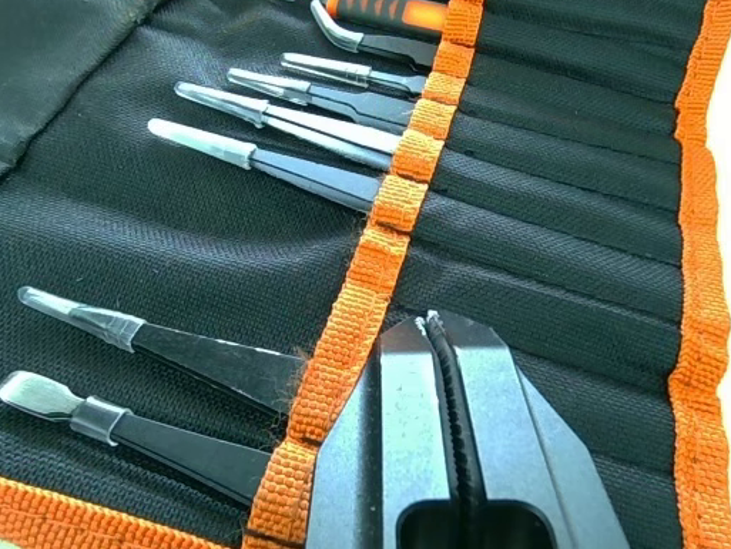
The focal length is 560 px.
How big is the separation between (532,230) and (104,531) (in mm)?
99

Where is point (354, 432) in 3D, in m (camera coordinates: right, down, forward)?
(-0.001, 0.020, 0.069)

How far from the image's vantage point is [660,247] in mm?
124

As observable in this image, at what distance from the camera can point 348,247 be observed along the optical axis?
0.390 ft

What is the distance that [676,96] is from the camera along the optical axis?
5.86 inches

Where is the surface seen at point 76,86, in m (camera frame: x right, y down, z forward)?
(-0.074, -0.048, 0.143)

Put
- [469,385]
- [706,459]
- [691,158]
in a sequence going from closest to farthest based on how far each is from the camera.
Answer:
[469,385] → [706,459] → [691,158]

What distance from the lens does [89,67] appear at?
0.148m

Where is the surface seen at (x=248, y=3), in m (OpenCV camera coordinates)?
(-0.035, -0.080, 0.167)

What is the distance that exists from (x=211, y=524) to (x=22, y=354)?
5.0 cm

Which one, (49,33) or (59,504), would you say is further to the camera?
(49,33)

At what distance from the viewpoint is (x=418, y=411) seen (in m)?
0.068

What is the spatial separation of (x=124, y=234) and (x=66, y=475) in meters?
0.051

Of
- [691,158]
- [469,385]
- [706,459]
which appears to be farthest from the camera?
[691,158]

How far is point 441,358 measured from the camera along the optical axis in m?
0.081

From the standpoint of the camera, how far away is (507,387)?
7.0cm

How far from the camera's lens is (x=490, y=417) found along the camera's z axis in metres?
0.066

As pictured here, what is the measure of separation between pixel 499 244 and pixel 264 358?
0.179 ft

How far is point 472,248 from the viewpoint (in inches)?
4.68

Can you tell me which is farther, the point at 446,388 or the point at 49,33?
the point at 49,33

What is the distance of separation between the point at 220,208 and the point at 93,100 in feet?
0.154

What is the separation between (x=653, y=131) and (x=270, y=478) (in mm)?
128

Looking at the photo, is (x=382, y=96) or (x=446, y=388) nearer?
(x=446, y=388)
